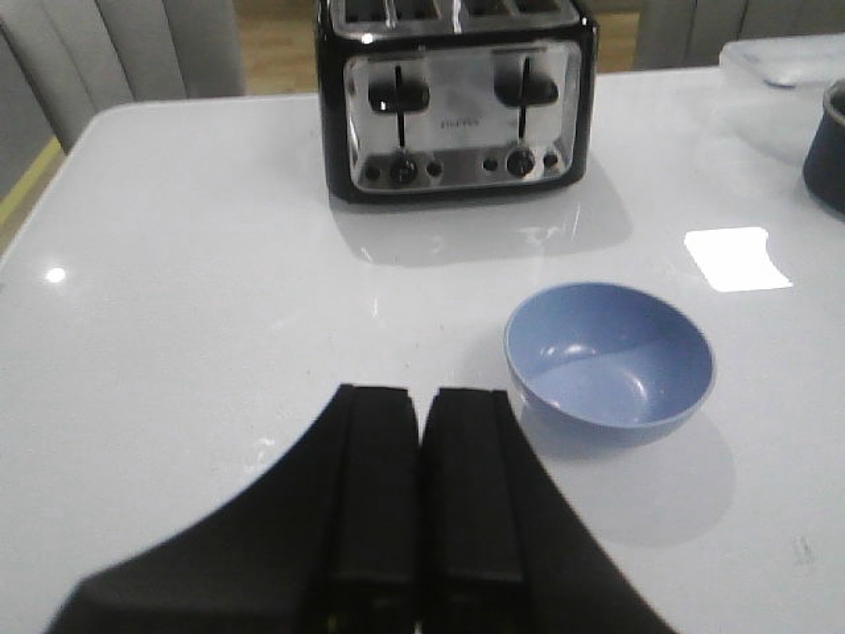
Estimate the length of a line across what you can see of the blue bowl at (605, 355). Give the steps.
Physical span ≈ 13.2 cm
Opposite edges: (506, 332), (714, 379)
Span in pixels = √((714 − 506)² + (379 − 332)²) = 213 px
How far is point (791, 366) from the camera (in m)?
0.483
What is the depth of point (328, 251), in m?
0.606
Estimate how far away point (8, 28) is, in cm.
119.7
